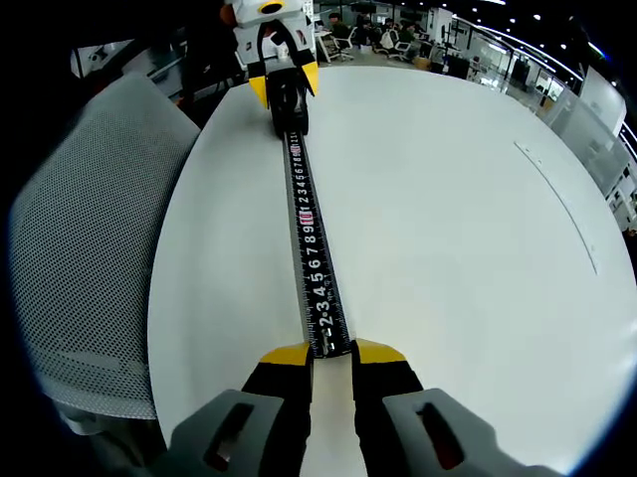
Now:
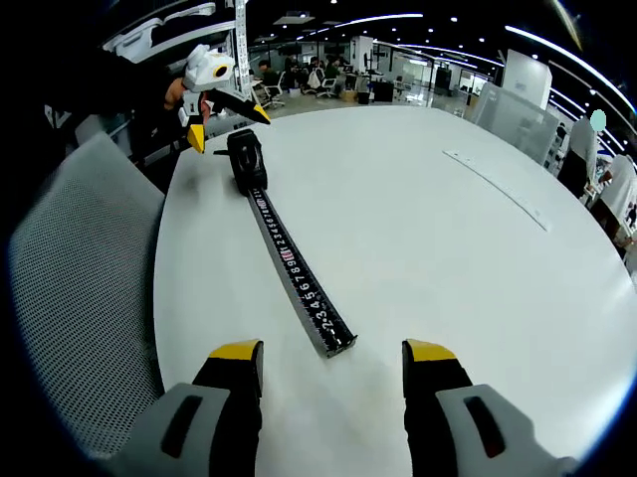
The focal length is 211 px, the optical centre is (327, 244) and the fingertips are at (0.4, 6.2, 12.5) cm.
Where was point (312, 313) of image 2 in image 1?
[312, 301]
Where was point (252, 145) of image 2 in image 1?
[293, 84]
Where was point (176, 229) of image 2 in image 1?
[202, 165]
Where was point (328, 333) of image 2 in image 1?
[323, 333]
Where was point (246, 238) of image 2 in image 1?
[269, 187]
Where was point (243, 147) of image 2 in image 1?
[282, 85]
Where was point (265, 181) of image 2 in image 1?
[306, 126]
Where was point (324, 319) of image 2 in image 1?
[325, 313]
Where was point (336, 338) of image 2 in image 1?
[330, 342]
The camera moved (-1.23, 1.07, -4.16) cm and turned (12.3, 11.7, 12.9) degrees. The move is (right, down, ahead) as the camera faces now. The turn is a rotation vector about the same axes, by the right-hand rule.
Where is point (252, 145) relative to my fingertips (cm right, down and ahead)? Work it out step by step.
In image 1: (293, 84)
Lens distortion: large, but it has little effect on this depth
Without the rotation = (293, 84) rotated by (-12.3, -11.7, -12.9) degrees = (225, 153)
Shift in x = 225 - 252 = -27 px
Pixels from centre = 225 - 327 = -102 px
Depth = (focal length × move right - pixels from centre × move ahead) / shift = (211 × (-1.23) - (-102) × (-4.16)) / (-27) = (-259.53 - 424.32) / (-27) = -683.85 / (-27) = 25.3 cm
Right of the camera ≈ -10.2 cm
Down from the camera ≈ -13.5 cm
Offset = (right, down, depth) - fingertips = (-10.2, -13.5, 25.3) - (0.4, 6.2, 12.5) = (-10.6, -19.7, 12.8) cm
If I closed now, would that point be between the fingertips? no
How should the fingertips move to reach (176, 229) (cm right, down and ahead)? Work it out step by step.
In image 1: (202, 165)
Lens distortion: large, but it has little effect on this depth
Without the rotation = (202, 165) rotated by (-12.3, -11.7, -12.9) degrees = (131, 242)
Shift in x = 131 - 176 = -45 px
Pixels from centre = 131 - 327 = -196 px
Depth = (focal length × move right - pixels from centre × move ahead) / shift = (211 × (-1.23) - (-196) × (-4.16)) / (-45) = (-259.53 - 815.36) / (-45) = -1074.89 / (-45) = 23.9 cm
Right of the camera ≈ -20.9 cm
Down from the camera ≈ -2.1 cm
Offset = (right, down, depth) - fingertips = (-20.9, -2.1, 23.9) - (0.4, 6.2, 12.5) = (-21.3, -8.3, 11.4) cm
If I closed now, would that point be between the fingertips? no
